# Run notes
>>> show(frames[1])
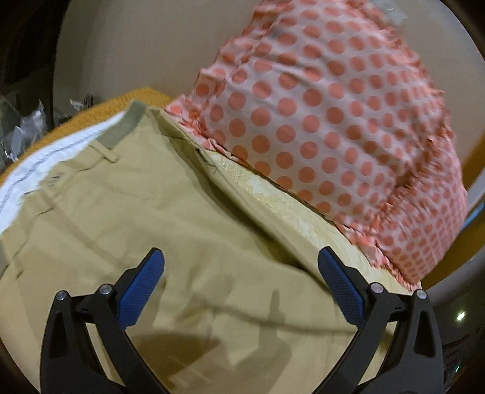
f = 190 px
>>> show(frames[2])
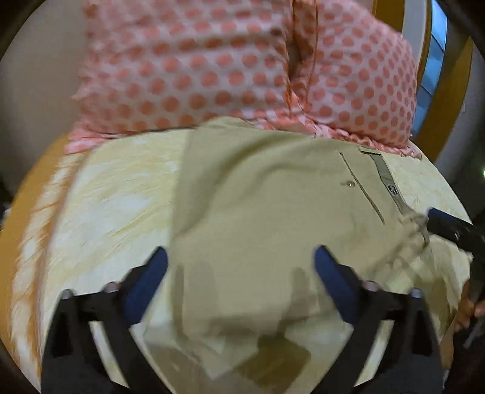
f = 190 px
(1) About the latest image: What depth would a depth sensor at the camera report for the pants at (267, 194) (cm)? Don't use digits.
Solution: nineteen centimetres
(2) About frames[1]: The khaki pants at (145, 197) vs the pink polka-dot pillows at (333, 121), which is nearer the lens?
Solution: the khaki pants
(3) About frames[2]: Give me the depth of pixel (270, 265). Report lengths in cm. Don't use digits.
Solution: sixteen centimetres
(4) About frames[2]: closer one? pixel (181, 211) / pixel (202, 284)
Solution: pixel (202, 284)
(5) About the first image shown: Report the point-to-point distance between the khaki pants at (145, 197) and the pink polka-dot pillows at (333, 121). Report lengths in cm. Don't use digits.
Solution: twenty-nine centimetres
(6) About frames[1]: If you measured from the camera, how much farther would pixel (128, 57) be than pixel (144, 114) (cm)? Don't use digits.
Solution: eight centimetres
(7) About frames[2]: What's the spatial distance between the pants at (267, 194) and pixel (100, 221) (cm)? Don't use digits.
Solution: nineteen centimetres
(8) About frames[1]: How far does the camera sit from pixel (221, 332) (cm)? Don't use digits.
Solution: twelve centimetres
